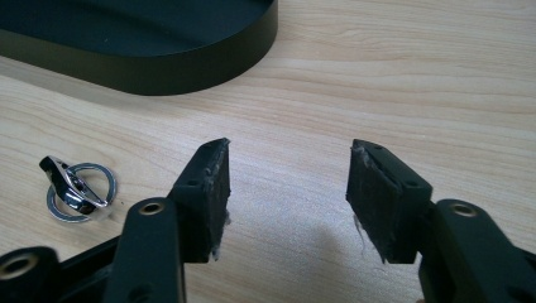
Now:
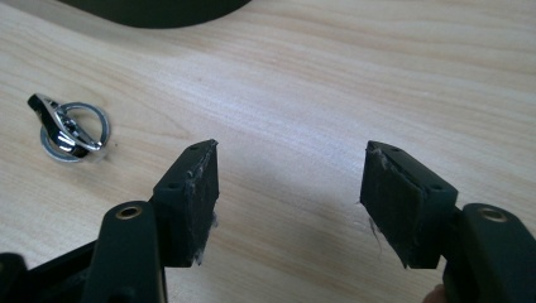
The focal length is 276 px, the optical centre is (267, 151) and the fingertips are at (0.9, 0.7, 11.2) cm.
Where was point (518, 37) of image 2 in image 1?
[496, 83]
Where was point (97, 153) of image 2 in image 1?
[104, 210]
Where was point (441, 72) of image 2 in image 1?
[434, 116]
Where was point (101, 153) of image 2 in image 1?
[107, 210]
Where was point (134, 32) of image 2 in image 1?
[144, 99]
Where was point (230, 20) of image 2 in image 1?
[233, 85]
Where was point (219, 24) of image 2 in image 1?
[222, 89]
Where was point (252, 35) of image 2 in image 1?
[253, 96]
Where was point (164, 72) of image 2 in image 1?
[172, 132]
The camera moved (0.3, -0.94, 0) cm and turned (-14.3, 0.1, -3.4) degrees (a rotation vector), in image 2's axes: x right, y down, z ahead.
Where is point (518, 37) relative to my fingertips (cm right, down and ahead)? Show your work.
Same point in image 1: (496, 83)
Lens distortion: small, but the shift is too small to rely on once the turn is undone
Depth by eye ≈ 15.7 cm
Right of the camera ≈ 14.4 cm
Down from the camera ≈ -6.6 cm
From the fingertips = (right, down, depth) - fingertips = (14.4, -6.6, 15.7) - (0.9, 0.7, 11.2) = (13.5, -7.3, 4.5) cm
Between the fingers? no
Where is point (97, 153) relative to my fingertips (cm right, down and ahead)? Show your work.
Same point in image 1: (104, 210)
Lens distortion: small
With the camera's turn undone = (104, 210) rotated by (14.3, -0.1, 3.4) degrees = (105, 131)
Disparity in y = 131 - 153 = -22 px
Pixels from centre = 131 - 151 = -20 px
Depth = (focal length * move down - pixels from centre * move ahead) / disparity = (276 * (-0.94) - (-20) * 0) / (-22) = (-259.44 - 0) / (-22) = -259.44 / (-22) = 11.8 cm
Right of the camera = (x - centre x) * depth / focal length = (97 - 267) * 11.8 / 276 = -7.3 cm
Down from the camera = (y - centre y) * depth / focal length = (153 - 151) * 11.8 / 276 = 0.1 cm
From the fingertips = (right, down, depth) - fingertips = (-7.3, 0.1, 11.8) - (0.9, 0.7, 11.2) = (-8.2, -0.6, 0.6) cm
Between the fingers? no
